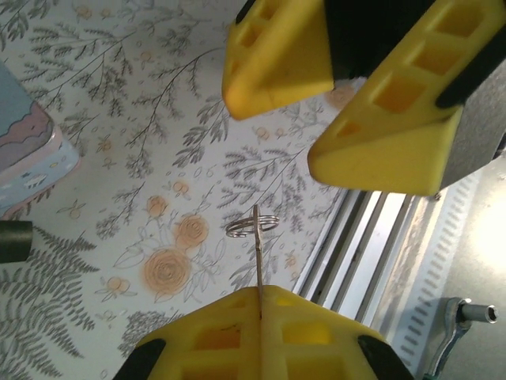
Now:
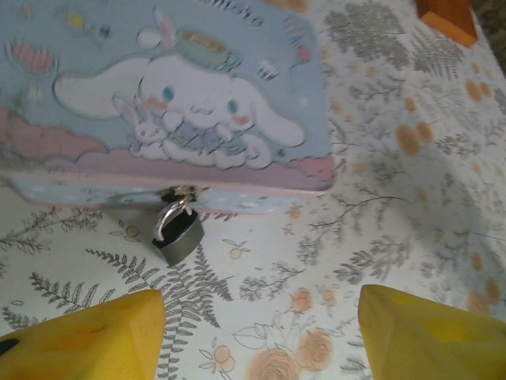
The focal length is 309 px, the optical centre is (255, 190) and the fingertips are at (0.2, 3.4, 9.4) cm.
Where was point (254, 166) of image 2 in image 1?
out of view
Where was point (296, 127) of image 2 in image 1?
out of view
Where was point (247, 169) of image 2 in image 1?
out of view
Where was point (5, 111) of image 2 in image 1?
out of view
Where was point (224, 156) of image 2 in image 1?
out of view
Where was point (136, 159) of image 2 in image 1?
out of view
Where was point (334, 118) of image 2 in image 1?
[89, 25]
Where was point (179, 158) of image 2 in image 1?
out of view
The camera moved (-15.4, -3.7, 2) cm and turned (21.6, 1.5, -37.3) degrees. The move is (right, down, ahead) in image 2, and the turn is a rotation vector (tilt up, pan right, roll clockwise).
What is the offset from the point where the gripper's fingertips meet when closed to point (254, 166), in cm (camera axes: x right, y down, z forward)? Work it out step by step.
Same point in image 1: out of view, so can't triangulate
Depth by eye ~ 16.4 cm
Right of the camera = (x - centre x) * depth / focal length = (254 - 255) * 16.4 / 309 = -0.1 cm
Down from the camera = (y - centre y) * depth / focal length = (166 - 190) * 16.4 / 309 = -1.3 cm
Offset = (right, down, depth) - fingertips = (-0.1, -1.3, 16.4) - (0.2, 3.4, 9.4) = (-0.3, -4.7, 7.0) cm
Between the fingers? no
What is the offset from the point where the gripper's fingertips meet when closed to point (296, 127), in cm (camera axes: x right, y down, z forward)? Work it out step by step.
Same point in image 1: out of view, so can't triangulate
Depth by eye ~ 18.5 cm
Right of the camera = (x - centre x) * depth / focal length = (296 - 255) * 18.5 / 309 = 2.5 cm
Down from the camera = (y - centre y) * depth / focal length = (127 - 190) * 18.5 / 309 = -3.8 cm
Offset = (right, down, depth) - fingertips = (2.5, -3.8, 18.5) - (0.2, 3.4, 9.4) = (2.3, -7.2, 9.1) cm
Between the fingers? no
